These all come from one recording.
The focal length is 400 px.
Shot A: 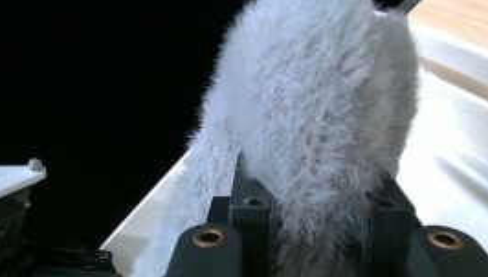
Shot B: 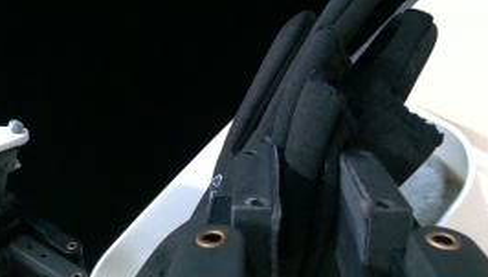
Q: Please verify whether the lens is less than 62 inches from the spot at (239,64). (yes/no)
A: yes
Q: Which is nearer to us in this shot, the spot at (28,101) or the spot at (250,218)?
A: the spot at (250,218)
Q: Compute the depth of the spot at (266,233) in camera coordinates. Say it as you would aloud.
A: three inches
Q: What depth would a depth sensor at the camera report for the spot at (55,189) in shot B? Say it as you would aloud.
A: thirty-eight inches
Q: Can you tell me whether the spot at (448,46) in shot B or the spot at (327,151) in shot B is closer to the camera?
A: the spot at (327,151) in shot B
